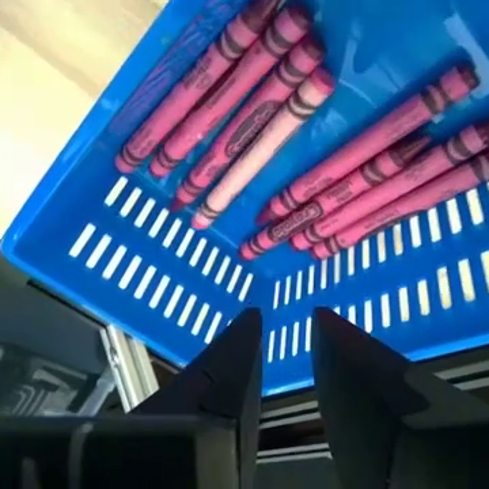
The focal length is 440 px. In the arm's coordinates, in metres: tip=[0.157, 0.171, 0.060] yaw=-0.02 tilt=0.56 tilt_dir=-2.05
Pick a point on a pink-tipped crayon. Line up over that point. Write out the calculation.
Pink-tipped crayon: pixel (313, 93)
Going straight down, the gripper lands at: (328, 168)
Gap right in the image: about -0.008 m
Gap up in the image: about 0.027 m
Image right, in the arm's axes = (cos(yaw), sin(yaw)) = (cos(-0.02), sin(-0.02)) = (1.000, -0.020)
Image up, in the arm's axes = (-sin(yaw), cos(yaw)) = (0.020, 1.000)
Move = gap right * image right + gap up * image up = -0.008 * (1.000, -0.020) + 0.027 * (0.020, 1.000) = (-0.007, 0.027) m
Target = tip + move = (0.157, 0.171) + (-0.007, 0.027) = (0.150, 0.198) m
Length of the move = sqrt((-0.007)^2 + 0.027^2) = 0.028 m
Lined up before moving (within 0.02 m)? 0.028 >= 0.02, so no
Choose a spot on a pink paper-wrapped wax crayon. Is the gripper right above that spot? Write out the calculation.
Pink paper-wrapped wax crayon: pixel (300, 61)
Going straight down, the gripper lands at: (328, 168)
Gap right in the image: about -0.013 m
Gap up in the image: about 0.035 m
Image right, in the arm's axes = (cos(yaw), sin(yaw)) = (cos(-0.02), sin(-0.02)) = (1.000, -0.020)
Image up, in the arm's axes = (-sin(yaw), cos(yaw)) = (0.020, 1.000)
Move = gap right * image right + gap up * image up = -0.013 * (1.000, -0.020) + 0.035 * (0.020, 1.000) = (-0.012, 0.035) m
Target = tip + move = (0.157, 0.171) + (-0.012, 0.035) = (0.145, 0.206) m
Length of the move = sqrt((-0.012)^2 + 0.035^2) = 0.037 m
Lined up (within 0.02 m)? 0.037 >= 0.02, so no
